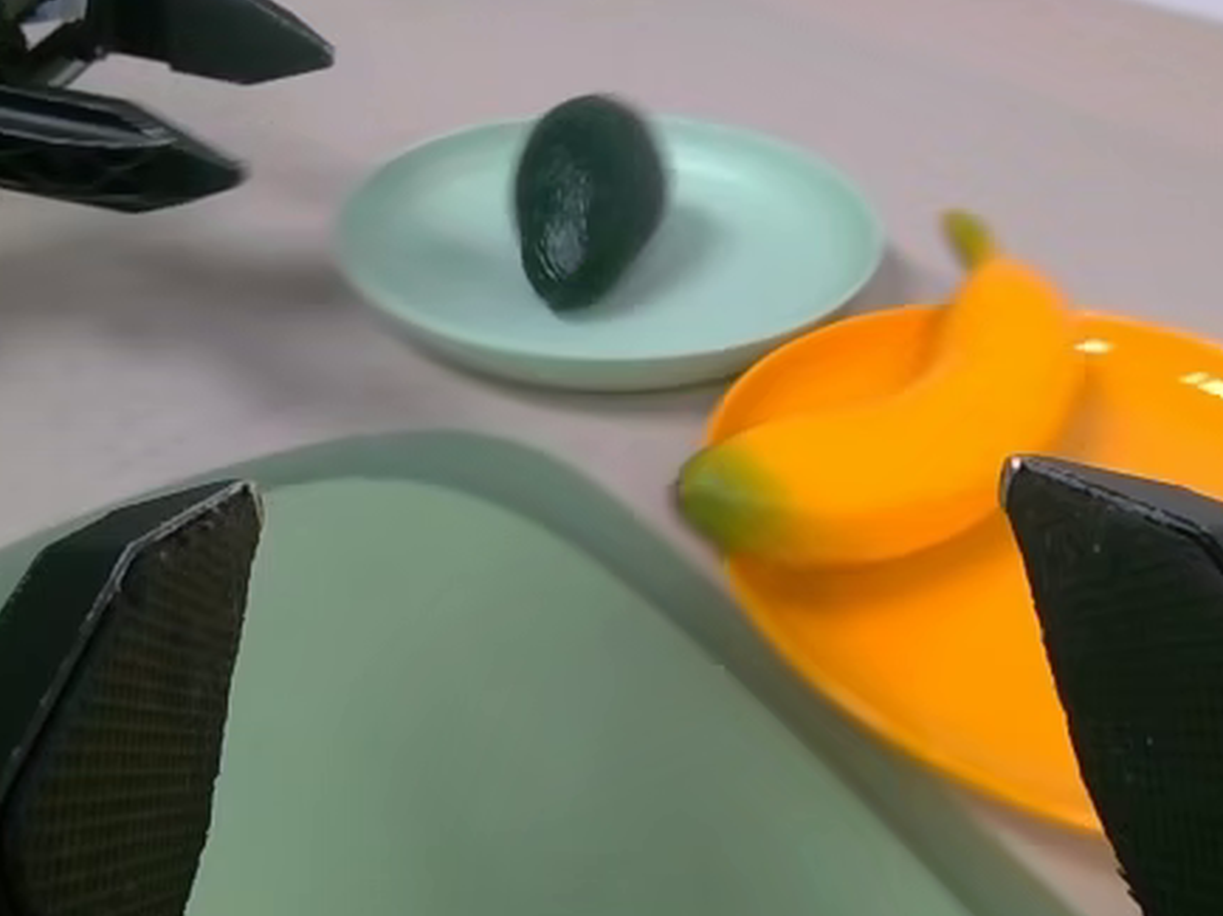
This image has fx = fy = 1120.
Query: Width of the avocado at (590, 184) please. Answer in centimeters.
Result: roughly 5.0 centimeters
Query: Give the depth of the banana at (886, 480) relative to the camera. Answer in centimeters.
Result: I'd say 25.2 centimeters.
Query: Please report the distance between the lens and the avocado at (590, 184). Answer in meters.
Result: About 0.361 meters from the camera.
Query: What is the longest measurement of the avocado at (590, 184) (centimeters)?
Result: I'd put the avocado at (590, 184) at 7.2 centimeters.
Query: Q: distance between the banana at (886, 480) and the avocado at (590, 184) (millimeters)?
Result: Somewhere around 155 millimeters.
